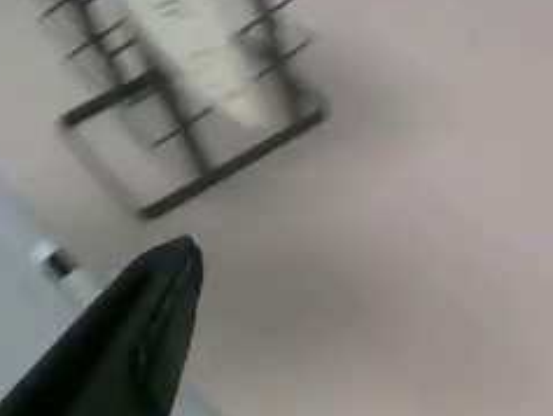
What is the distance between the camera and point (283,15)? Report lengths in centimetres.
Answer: around 59.2 centimetres
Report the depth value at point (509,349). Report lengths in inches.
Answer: around 15.4 inches
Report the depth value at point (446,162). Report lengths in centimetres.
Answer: around 47.8 centimetres
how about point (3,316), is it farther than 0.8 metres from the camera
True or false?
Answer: true
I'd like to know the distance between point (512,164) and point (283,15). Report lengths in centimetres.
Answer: around 21.9 centimetres
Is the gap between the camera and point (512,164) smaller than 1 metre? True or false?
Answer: true
